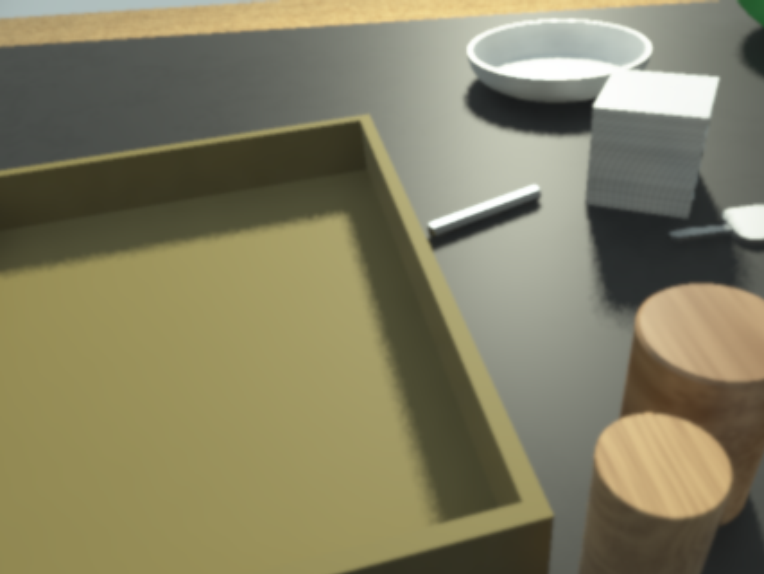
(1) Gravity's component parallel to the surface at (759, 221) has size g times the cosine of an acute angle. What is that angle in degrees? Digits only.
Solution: 90
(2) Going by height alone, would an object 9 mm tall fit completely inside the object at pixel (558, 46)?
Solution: Yes
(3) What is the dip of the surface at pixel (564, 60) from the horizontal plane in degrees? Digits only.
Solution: 1
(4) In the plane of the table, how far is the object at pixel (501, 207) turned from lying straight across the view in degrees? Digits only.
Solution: 27
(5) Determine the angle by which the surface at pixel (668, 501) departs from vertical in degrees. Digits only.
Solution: 90
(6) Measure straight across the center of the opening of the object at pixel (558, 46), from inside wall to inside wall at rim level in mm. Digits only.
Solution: 121
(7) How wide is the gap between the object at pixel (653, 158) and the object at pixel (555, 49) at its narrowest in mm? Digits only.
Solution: 71
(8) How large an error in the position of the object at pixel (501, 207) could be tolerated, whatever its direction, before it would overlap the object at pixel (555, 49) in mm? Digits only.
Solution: 112
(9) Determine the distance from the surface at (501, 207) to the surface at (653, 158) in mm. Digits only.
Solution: 76
